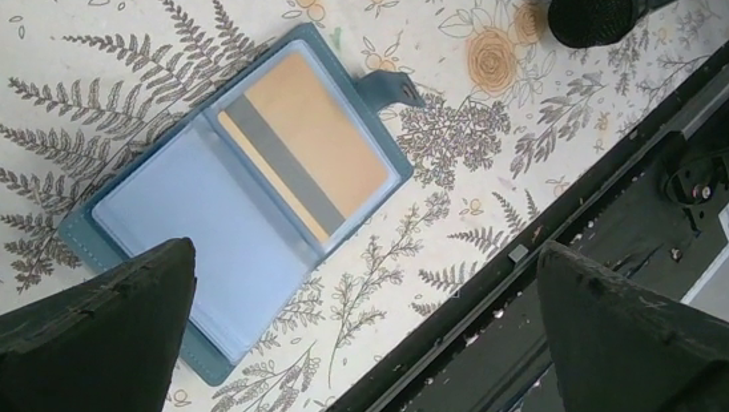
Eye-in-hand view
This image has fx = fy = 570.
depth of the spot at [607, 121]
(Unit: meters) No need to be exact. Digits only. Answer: 0.41
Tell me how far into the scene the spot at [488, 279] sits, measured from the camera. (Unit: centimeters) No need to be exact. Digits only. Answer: 38
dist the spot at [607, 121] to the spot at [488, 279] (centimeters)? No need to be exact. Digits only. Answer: 15
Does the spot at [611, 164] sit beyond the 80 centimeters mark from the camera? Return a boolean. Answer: false
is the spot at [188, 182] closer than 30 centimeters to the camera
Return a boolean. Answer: true
